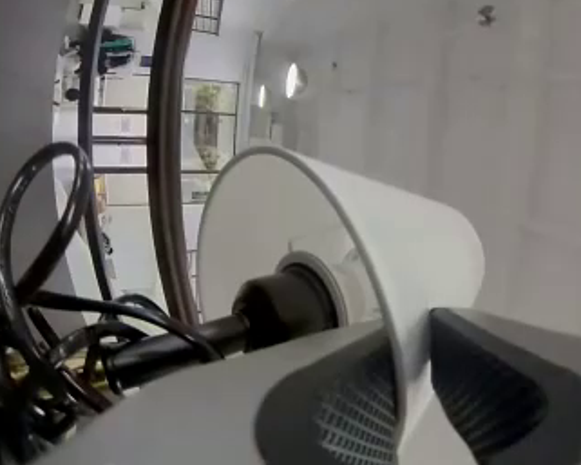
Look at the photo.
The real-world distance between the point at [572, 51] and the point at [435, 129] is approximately 1.74 m.
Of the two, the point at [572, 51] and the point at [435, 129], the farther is the point at [435, 129].
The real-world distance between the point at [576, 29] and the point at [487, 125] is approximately 1.24 m.
